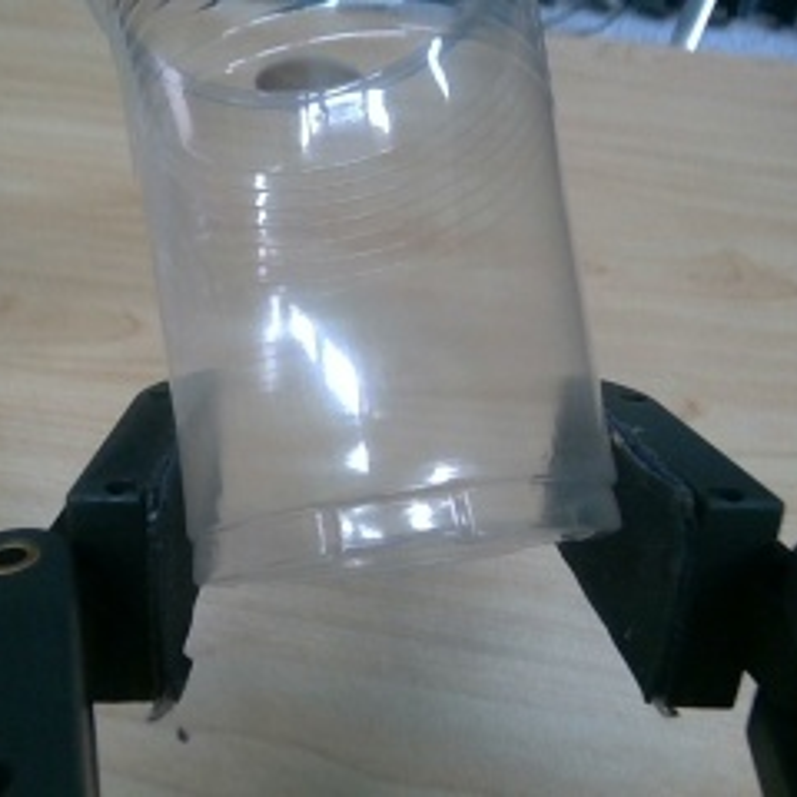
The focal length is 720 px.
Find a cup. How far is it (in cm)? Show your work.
Location: (366, 283)
Edge pixels: (162, 297), (568, 231)
Span in pixels = sqrt((568 - 162)**2 + (297 - 231)**2) = 411 px
Actual span ~ 4.8 cm
Depth = focal length * actual span / span in pixels = 720 * 4.8 / 411 = 8.4 cm
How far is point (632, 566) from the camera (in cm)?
8.3
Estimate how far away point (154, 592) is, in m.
0.074
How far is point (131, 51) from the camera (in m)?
0.087
